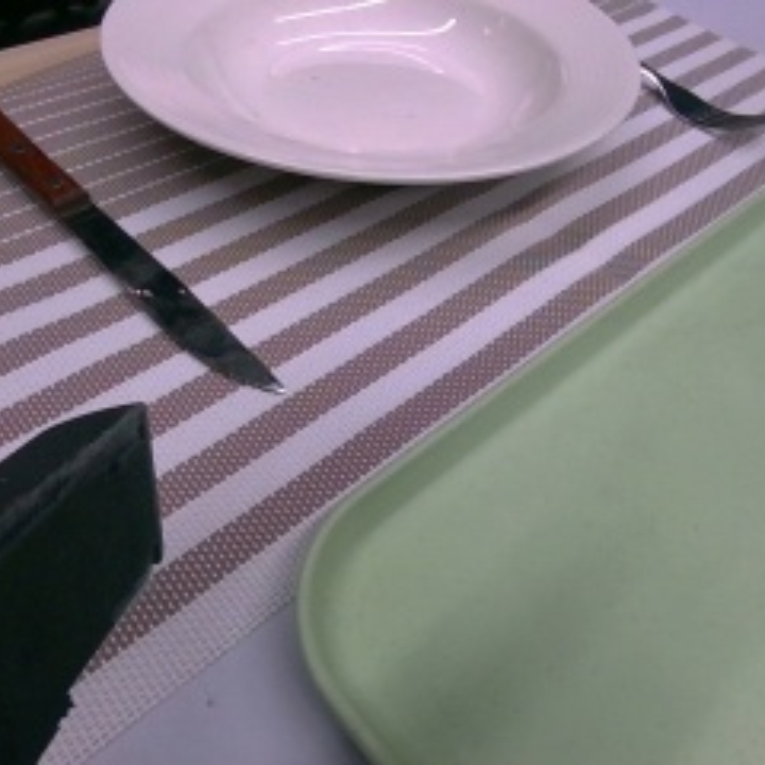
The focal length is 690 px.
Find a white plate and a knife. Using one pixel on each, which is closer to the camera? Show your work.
White plate: at (390, 90), depth ≈ 30.0 cm
Knife: at (154, 288), depth ≈ 21.8 cm
Comparison: 21.8 < 30.0
Closer to the camera: knife
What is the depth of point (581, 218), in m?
0.27
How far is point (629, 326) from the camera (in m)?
0.22
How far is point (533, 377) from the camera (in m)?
0.20
